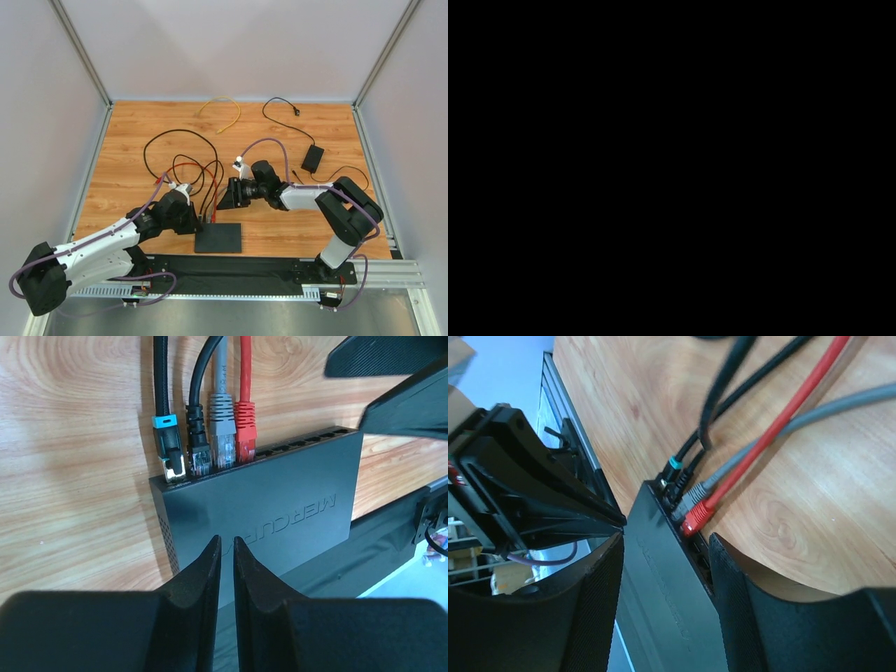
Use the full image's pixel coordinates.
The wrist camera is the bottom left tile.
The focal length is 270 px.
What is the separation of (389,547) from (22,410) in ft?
1.278

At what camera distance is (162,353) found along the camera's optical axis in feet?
0.409

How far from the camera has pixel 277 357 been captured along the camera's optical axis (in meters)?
0.170

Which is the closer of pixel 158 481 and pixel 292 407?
pixel 158 481

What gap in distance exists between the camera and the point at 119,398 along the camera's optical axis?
13.4 centimetres

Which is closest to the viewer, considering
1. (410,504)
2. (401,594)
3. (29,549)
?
(29,549)

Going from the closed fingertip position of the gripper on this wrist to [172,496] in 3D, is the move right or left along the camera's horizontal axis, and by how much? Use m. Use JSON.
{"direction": "left", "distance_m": 0.028}

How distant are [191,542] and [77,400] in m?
0.091

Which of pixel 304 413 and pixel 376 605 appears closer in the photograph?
pixel 376 605

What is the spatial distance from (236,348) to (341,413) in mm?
109

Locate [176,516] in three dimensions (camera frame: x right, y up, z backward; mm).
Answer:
(-28, -6, -147)

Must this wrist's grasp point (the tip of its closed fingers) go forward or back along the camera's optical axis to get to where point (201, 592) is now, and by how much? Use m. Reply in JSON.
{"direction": "back", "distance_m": 0.073}

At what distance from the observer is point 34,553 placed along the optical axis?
0.140m

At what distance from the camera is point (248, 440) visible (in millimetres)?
162

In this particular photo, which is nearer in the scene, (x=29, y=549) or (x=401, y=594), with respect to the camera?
(x=29, y=549)

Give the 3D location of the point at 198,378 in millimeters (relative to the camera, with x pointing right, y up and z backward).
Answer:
(-15, 63, -135)

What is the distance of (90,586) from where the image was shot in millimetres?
162

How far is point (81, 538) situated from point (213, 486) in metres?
0.078

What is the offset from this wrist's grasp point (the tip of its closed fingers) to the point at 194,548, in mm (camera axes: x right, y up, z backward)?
(-19, -5, -12)

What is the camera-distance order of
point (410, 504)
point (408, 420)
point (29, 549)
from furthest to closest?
point (410, 504), point (29, 549), point (408, 420)

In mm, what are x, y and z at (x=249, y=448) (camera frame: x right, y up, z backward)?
(12, 34, -164)

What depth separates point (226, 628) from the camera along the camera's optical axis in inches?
9.43

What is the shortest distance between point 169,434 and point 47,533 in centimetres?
8.1

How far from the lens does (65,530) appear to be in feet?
0.470

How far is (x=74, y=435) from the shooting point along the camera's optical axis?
0.130 m

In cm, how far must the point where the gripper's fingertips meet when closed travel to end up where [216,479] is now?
3.6

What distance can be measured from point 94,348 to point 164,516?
85 mm
